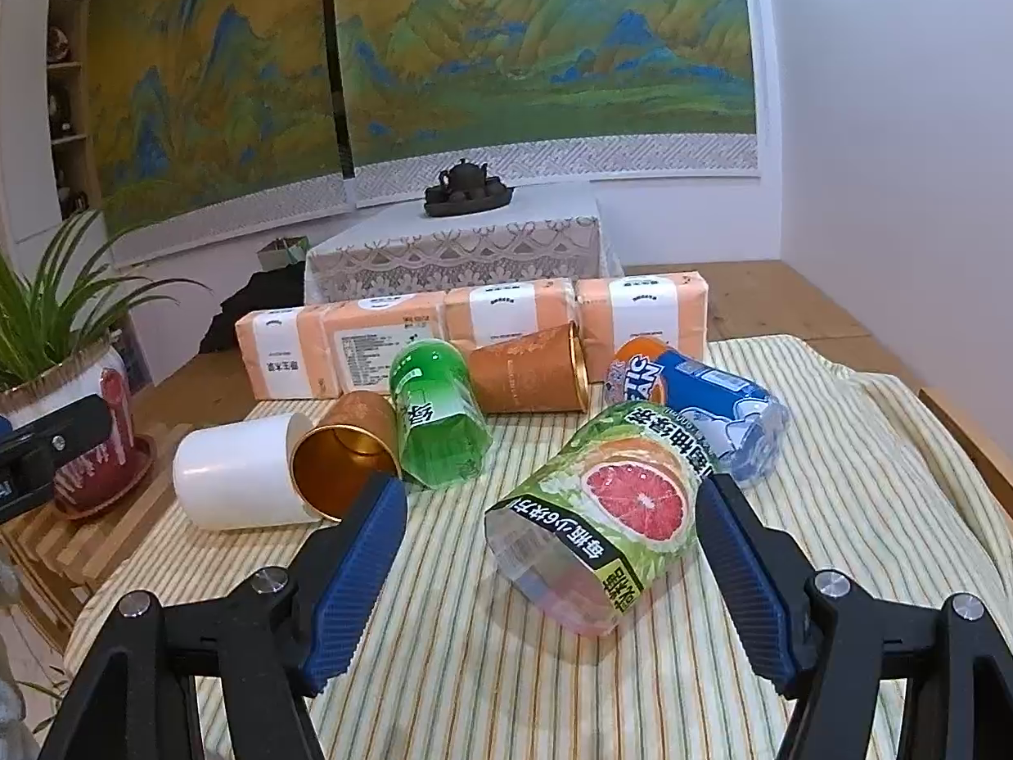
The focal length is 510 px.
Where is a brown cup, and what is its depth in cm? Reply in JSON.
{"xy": [535, 372], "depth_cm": 38.3}
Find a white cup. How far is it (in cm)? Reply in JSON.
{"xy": [230, 472], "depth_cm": 26.6}
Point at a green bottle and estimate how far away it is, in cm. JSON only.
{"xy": [444, 435], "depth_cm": 32.0}
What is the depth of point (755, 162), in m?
1.653
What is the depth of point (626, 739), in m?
0.166
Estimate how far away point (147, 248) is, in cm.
182.4
